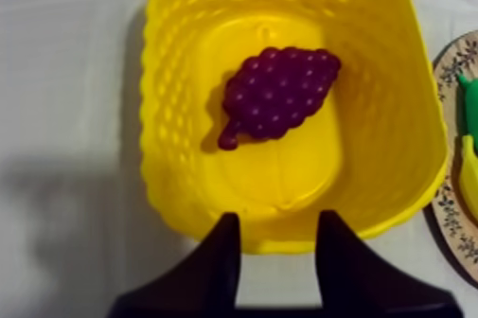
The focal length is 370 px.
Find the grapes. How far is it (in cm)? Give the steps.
Location: (278, 93)
Opposite edges: (266, 48), (286, 133)
Span in the image = sqrt((286 - 266)^2 + (133 - 48)^2) = 87 px
Real span ≈ 7.1 cm
Distance from the camera = focal length * real span / span in the image = 370 * 7.1 / 87 = 30.2 cm
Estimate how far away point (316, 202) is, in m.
0.318
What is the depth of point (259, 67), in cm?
28.4
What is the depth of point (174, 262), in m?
0.292
